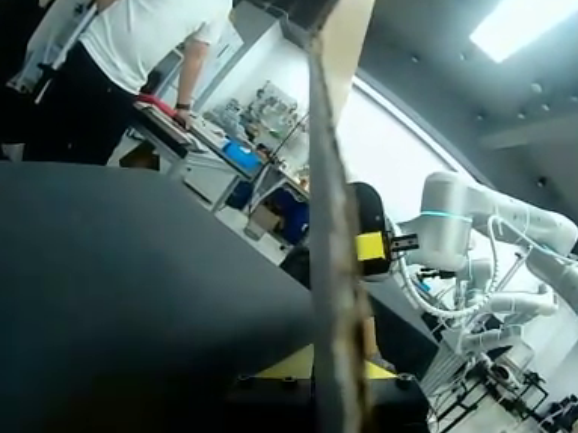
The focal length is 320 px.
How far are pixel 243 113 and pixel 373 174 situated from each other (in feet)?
7.141

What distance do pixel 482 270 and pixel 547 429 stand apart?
515.6 centimetres

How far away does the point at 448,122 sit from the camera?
405.9 cm

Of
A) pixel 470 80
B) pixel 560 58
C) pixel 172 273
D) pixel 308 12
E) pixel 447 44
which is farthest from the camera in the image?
pixel 308 12

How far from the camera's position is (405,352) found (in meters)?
1.149

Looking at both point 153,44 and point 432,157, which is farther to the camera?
point 432,157

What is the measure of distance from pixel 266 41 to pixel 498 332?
178.12 inches

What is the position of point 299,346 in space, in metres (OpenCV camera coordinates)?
(0.013, 0.200, 0.461)

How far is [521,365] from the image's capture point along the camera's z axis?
12.598ft

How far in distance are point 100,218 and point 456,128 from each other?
15.486 ft

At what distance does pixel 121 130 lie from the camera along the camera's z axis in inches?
45.50

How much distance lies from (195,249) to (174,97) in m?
3.628

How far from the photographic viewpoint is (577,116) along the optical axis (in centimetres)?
186.3

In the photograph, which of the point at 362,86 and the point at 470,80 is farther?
the point at 362,86

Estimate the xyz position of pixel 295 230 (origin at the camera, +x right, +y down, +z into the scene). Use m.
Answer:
(0.080, 0.181, 4.242)

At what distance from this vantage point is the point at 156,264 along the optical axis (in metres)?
0.401

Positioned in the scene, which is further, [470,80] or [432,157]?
[432,157]

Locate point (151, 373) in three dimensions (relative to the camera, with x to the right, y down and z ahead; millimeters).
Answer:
(-125, 134, 237)

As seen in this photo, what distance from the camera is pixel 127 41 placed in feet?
2.927

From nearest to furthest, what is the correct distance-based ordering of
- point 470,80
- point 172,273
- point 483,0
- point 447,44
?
point 172,273 → point 483,0 → point 447,44 → point 470,80

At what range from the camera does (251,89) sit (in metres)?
4.684

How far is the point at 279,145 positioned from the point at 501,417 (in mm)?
5320

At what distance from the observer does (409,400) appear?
0.067m
